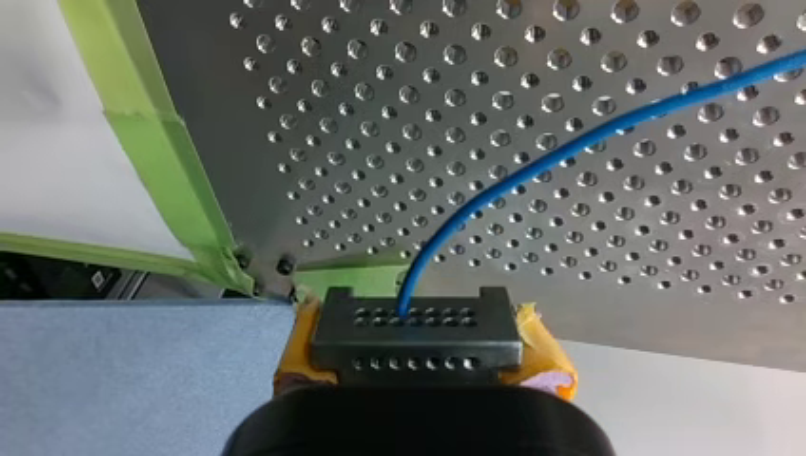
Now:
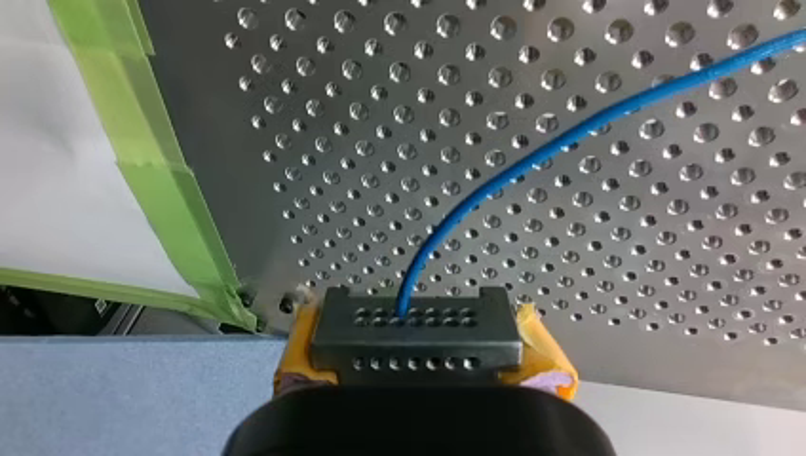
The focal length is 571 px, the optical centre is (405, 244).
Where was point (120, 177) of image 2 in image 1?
[109, 129]
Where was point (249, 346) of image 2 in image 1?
[246, 311]
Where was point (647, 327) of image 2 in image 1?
[658, 286]
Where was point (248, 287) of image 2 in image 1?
[244, 247]
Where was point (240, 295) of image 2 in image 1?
[237, 257]
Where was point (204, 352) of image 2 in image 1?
[200, 317]
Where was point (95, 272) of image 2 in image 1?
[87, 234]
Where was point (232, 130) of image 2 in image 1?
[224, 74]
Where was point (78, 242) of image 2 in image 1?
[68, 201]
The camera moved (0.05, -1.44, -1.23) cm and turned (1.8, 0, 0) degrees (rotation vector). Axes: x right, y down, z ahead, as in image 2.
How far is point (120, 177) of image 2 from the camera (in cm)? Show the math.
In image 1: (109, 129)
Lens distortion: small
Corrected for the turn = (109, 129) rotated by (-1.8, 0, 0) degrees = (111, 148)
Disparity in y = 148 - 177 = -29 px
Pixels from centre = 148 - 244 = -96 px
Depth = (focal length * move down - pixels from centre * move ahead) / disparity = (571 * (-1.44) - (-96) * (-1.23)) / (-29) = (-822.24 - 118.08) / (-29) = -940.32 / (-29) = 32.4 cm
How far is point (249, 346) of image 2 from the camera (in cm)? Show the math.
In image 1: (246, 311)
Lens distortion: small
Corrected for the turn = (246, 311) rotated by (-1.8, 0, 0) degrees = (245, 329)
Disparity in y = 329 - 346 = -17 px
Pixels from centre = 329 - 244 = 85 px
Depth = (focal length * move down - pixels from centre * move ahead) / disparity = (571 * (-1.44) - 85 * (-1.23)) / (-17) = (-822.24 - (-104.55)) / (-17) = -717.69 / (-17) = 42.2 cm
